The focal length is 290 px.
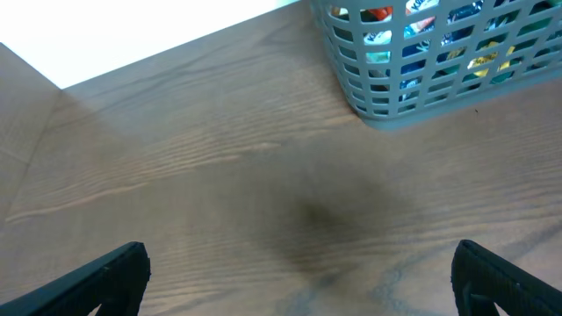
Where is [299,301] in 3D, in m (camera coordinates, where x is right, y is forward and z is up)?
(0.018, 0.305, -0.153)

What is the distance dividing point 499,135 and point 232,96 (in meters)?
0.391

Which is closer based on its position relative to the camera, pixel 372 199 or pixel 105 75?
pixel 372 199

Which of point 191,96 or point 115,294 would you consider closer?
point 115,294

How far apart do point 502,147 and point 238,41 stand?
0.483 m

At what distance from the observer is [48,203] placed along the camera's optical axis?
494 millimetres

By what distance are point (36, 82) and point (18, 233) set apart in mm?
352

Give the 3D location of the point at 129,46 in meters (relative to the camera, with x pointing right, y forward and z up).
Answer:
(-0.340, 0.627, 0.248)

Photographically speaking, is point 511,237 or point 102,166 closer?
point 511,237

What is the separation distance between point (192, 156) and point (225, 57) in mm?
227

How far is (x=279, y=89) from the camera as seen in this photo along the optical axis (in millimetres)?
476

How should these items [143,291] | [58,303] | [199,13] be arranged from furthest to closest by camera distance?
[199,13], [143,291], [58,303]

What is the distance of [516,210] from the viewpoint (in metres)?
0.290

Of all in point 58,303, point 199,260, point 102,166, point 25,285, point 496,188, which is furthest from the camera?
point 102,166

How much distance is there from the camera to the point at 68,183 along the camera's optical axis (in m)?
0.507

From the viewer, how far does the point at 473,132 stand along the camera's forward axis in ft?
1.132

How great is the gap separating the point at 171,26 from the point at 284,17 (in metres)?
0.240

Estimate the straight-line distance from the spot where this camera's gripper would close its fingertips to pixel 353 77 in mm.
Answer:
243

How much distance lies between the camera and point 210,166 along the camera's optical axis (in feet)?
1.424

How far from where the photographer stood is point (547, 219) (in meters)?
0.279

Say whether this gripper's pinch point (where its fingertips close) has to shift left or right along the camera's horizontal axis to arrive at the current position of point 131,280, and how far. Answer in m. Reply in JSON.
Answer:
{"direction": "left", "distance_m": 0.044}

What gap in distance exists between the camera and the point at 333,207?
0.347 meters

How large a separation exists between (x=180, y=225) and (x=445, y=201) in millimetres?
336

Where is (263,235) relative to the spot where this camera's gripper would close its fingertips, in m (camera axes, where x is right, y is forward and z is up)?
(-0.023, 0.258, -0.062)

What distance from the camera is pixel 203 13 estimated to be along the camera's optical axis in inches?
23.11

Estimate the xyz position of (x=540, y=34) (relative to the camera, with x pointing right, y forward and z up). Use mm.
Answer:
(238, 261, 115)

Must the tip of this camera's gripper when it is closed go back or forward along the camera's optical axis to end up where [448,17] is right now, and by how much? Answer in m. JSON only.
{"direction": "forward", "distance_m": 0.131}
